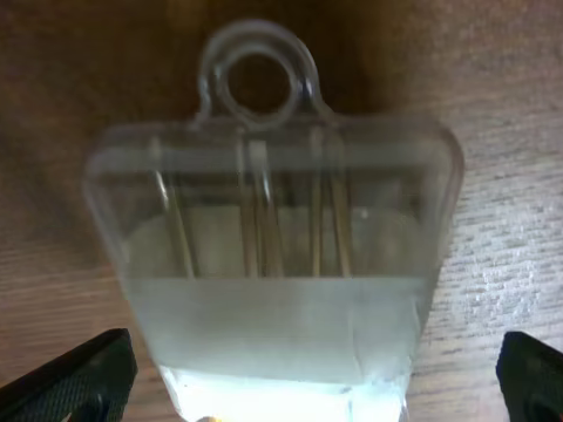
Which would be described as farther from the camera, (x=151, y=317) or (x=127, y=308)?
(x=127, y=308)

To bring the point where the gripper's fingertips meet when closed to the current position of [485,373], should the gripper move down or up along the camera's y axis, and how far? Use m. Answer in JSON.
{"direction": "down", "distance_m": 0.023}

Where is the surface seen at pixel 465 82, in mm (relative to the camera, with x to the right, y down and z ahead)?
(43, -30, 86)

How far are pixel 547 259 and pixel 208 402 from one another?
0.331 ft

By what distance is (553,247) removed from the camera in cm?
10.4

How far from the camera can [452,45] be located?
83 millimetres

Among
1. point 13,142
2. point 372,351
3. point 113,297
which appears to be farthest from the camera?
point 113,297

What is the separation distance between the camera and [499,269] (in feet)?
0.354

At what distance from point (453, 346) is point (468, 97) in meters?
0.082

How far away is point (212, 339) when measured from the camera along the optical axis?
78 millimetres

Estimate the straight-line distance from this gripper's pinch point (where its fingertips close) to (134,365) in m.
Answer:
0.046

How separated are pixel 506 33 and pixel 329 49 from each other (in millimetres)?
40

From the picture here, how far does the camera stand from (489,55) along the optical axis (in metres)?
0.083

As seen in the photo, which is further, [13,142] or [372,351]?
[13,142]

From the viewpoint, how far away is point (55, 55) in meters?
0.091

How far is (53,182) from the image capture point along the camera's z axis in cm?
10.7

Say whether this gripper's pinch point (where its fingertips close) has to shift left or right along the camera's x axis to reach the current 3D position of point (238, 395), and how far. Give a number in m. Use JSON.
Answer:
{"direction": "left", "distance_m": 0.017}

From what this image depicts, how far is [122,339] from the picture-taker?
93 millimetres

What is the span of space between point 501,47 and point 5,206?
135mm

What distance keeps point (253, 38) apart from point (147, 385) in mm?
123

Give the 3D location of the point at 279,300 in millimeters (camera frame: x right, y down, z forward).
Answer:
(0, 17, 72)

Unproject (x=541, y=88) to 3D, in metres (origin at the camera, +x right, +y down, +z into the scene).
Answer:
(0.062, -0.029, 0.085)

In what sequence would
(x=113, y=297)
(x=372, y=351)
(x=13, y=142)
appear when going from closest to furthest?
(x=372, y=351) < (x=13, y=142) < (x=113, y=297)

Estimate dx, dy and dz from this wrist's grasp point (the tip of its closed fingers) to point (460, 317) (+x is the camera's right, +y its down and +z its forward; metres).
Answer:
(0.050, -0.001, 0.023)

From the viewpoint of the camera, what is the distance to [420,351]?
125mm

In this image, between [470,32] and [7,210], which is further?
[7,210]
